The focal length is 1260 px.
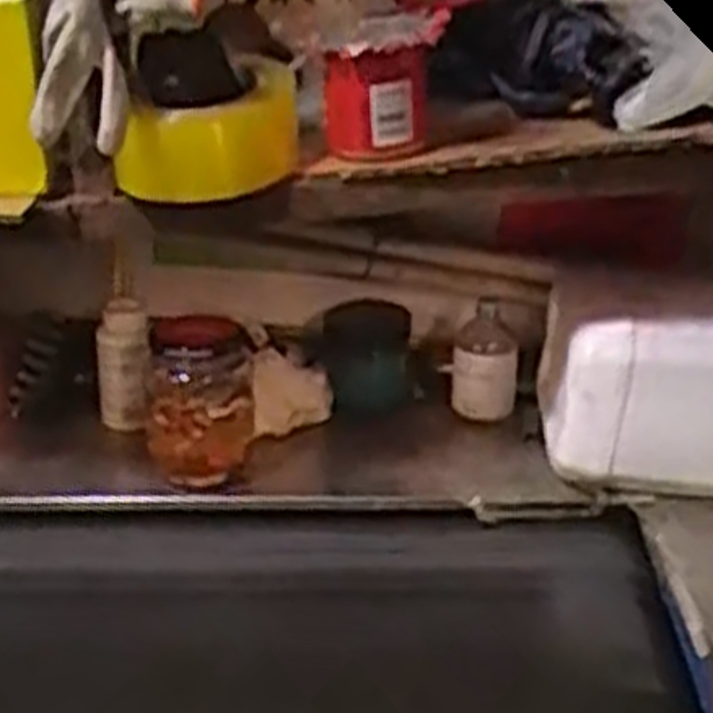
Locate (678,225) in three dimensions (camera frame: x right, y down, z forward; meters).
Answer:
(0.264, -0.107, 1.101)

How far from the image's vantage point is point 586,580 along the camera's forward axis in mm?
907

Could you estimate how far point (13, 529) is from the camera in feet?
3.04

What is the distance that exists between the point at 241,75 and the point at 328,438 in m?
0.36

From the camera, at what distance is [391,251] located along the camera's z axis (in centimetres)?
109.3

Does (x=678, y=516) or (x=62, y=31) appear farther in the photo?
(x=678, y=516)

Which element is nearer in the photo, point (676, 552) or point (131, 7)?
point (131, 7)

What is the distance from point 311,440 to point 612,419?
0.873ft

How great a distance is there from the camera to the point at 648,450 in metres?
0.94

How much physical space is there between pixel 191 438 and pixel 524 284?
0.31m

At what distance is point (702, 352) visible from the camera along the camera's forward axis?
2.980 feet

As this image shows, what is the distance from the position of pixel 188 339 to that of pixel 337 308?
0.735 feet

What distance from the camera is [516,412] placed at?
1.09 m

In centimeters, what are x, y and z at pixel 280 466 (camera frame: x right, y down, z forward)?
(-6.1, 8.9, 101.5)

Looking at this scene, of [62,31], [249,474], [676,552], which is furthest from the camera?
[249,474]

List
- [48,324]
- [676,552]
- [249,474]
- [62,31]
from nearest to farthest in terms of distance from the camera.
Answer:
[62,31] → [676,552] → [249,474] → [48,324]

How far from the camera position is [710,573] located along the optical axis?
877mm

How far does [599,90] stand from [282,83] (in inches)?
7.74

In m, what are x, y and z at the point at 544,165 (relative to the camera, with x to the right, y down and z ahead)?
(0.113, -0.116, 0.804)

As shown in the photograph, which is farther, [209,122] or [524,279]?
[524,279]

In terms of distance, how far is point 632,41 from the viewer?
818 mm

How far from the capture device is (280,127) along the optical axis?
2.667 ft

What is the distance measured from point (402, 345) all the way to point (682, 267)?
238mm
